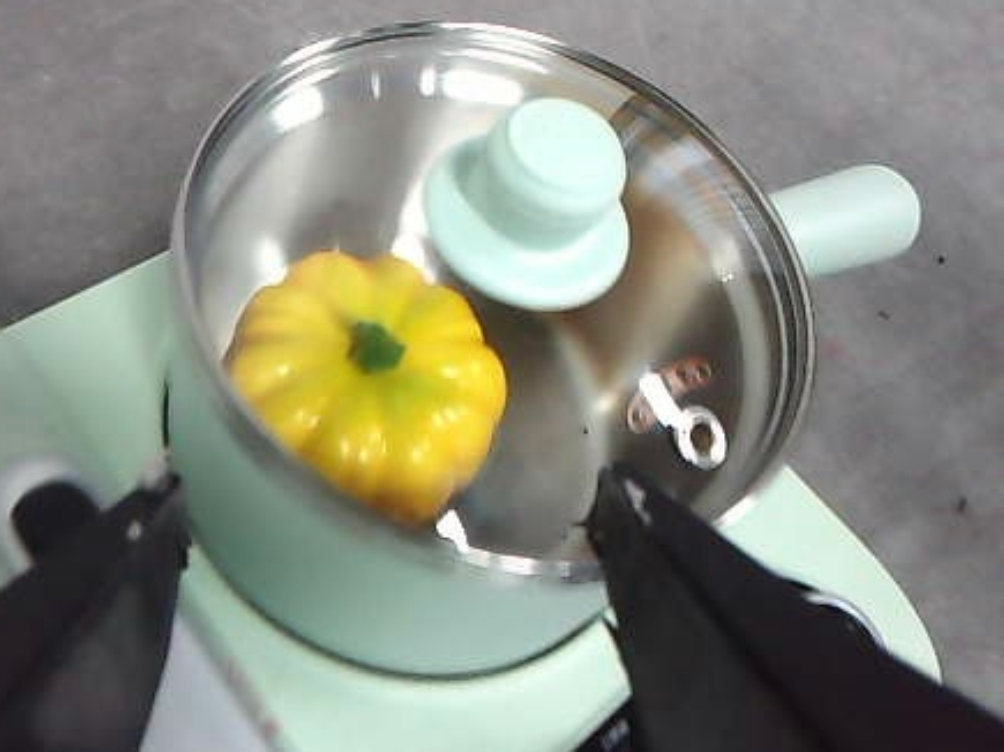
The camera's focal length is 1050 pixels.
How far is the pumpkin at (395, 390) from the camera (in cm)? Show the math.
Real span ≈ 7.5 cm
Edges: (272, 287), (484, 465)
Span in pixels = √((484 − 272)² + (465 − 287)²) = 277 px
Distance from the camera = focal length × real span / span in pixels = 1050 × 7.5 / 277 = 28.4 cm
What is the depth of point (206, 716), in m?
0.203
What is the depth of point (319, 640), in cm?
27.2
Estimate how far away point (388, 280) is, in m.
0.294
